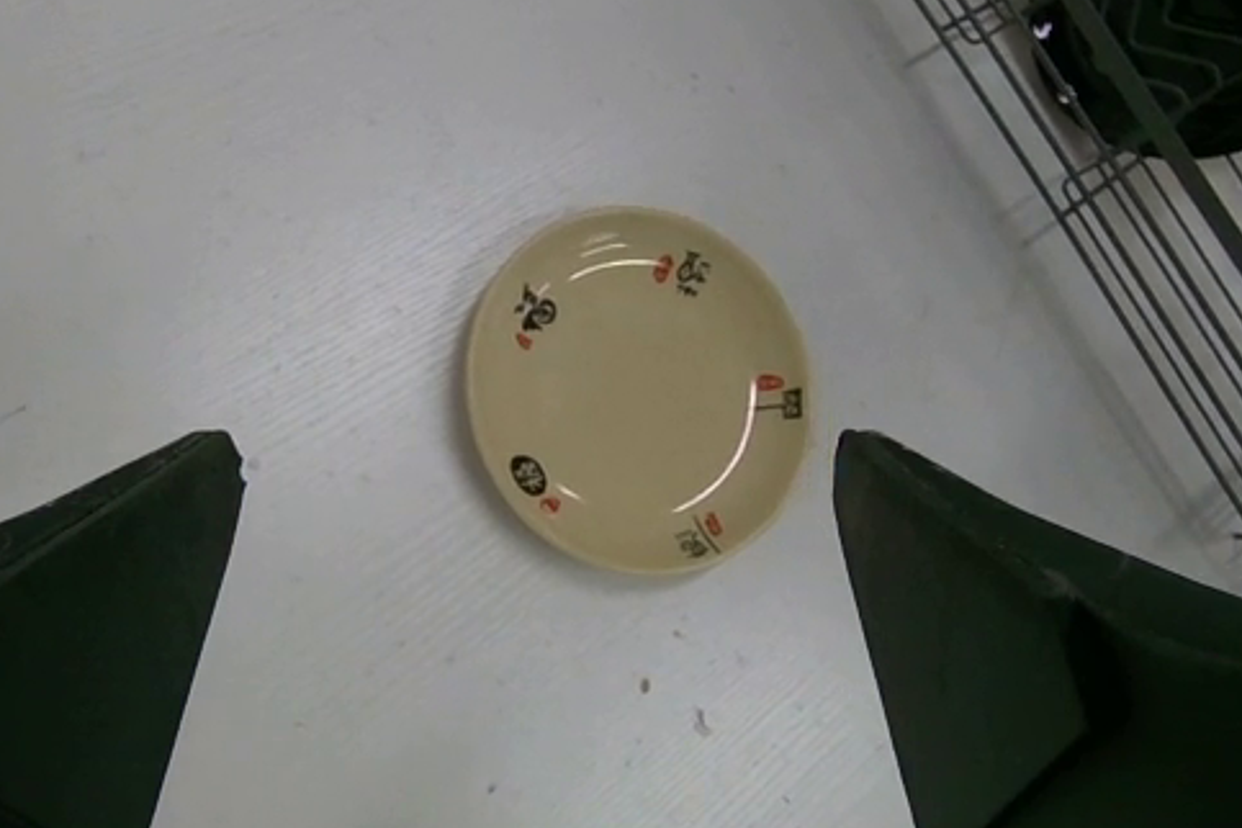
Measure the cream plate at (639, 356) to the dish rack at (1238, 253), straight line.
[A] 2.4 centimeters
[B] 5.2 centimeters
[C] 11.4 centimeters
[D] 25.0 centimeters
D
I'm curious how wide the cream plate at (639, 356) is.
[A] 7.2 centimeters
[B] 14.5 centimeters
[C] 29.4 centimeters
B
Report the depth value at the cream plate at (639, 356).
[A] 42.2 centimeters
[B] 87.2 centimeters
A
